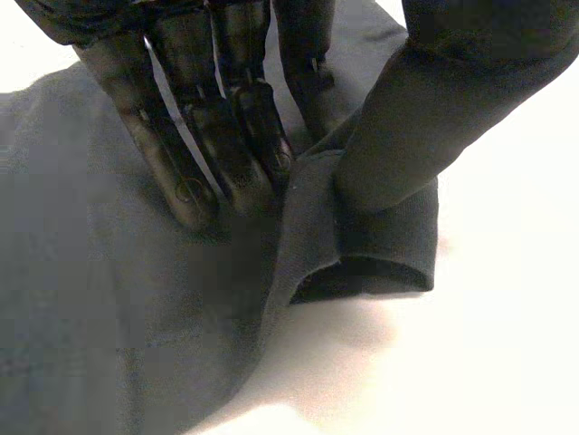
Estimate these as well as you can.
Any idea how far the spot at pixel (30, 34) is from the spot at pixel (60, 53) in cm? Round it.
5 centimetres
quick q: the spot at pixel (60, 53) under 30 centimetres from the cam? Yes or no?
no
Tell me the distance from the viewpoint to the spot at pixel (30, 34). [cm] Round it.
66 centimetres
